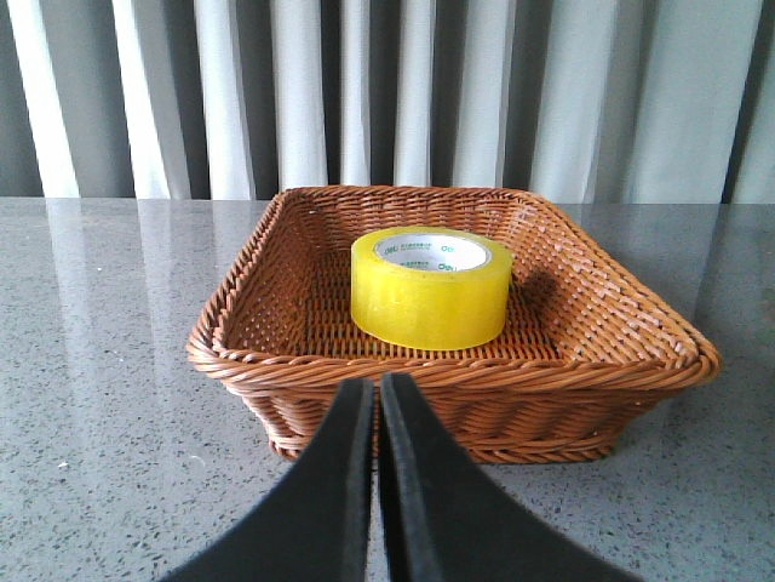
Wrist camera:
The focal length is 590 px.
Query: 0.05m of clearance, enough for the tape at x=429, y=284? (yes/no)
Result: no
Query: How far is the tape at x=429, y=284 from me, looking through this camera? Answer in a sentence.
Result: It's about 0.358m away.
